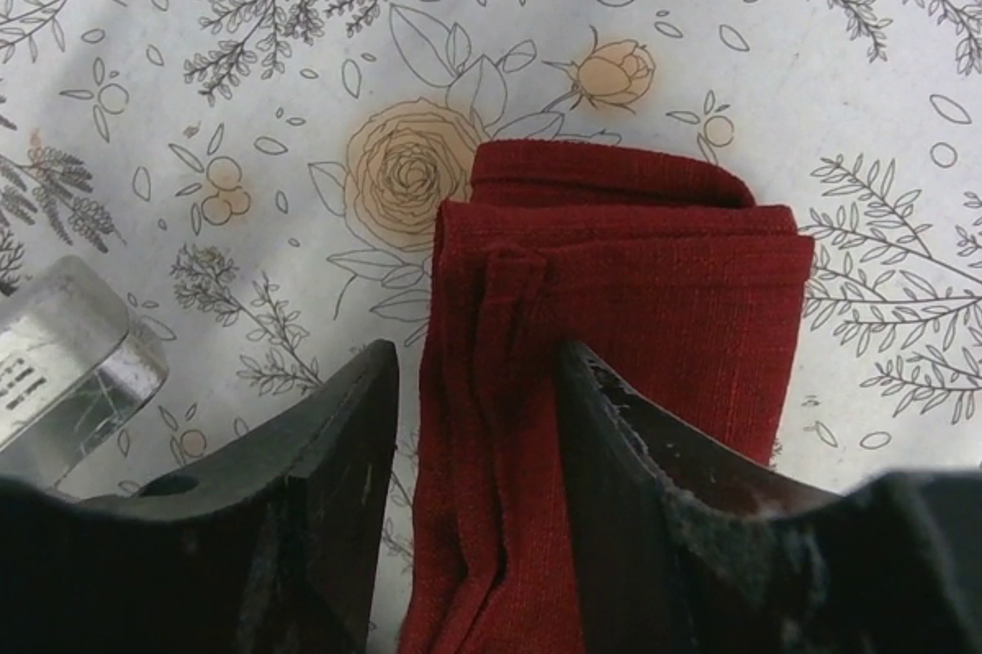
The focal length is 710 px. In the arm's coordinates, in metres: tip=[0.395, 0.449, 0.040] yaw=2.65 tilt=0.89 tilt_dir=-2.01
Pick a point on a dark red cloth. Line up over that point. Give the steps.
Dark red cloth: pixel (612, 246)
Where the gripper would land: (474, 355)
Offset right in the image ≈ 0.029 m
Offset up in the image ≈ 0.024 m
Image right, in the arm's axes = (cos(yaw), sin(yaw)) = (cos(2.65), sin(2.65)) = (-0.882, 0.472)
Image up, in the arm's axes = (-sin(yaw), cos(yaw)) = (-0.472, -0.882)
Move = offset right · image right + offset up · image up = 0.029 · (-0.882, 0.472) + 0.024 · (-0.472, -0.882) = (-0.037, -0.007) m
New position = tip + move = (0.395, 0.449) + (-0.037, -0.007) = (0.358, 0.442) m
Distance to move = √((-0.037)² + (-0.007)²) = 0.038 m
Lined up already (within 0.02 m)? 0.038 ≥ 0.02, so no
